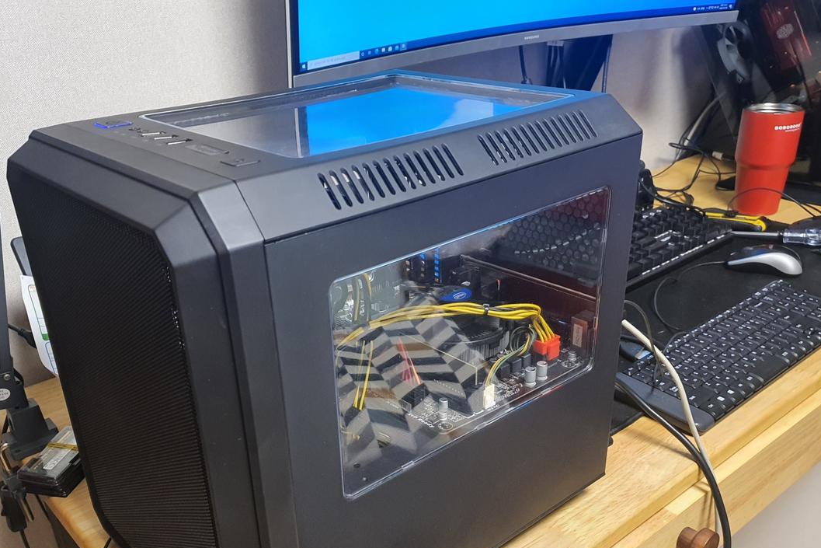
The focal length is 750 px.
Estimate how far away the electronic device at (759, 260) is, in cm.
105.8
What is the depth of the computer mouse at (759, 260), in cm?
105.8
